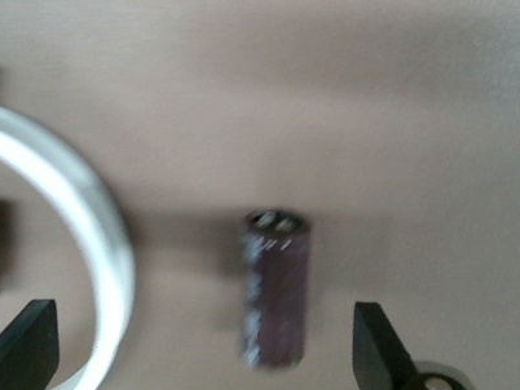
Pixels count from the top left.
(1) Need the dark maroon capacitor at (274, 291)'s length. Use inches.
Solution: 2.6 inches
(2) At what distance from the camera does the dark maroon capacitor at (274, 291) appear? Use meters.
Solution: 0.205 meters
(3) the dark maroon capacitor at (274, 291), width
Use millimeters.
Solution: 27 millimeters
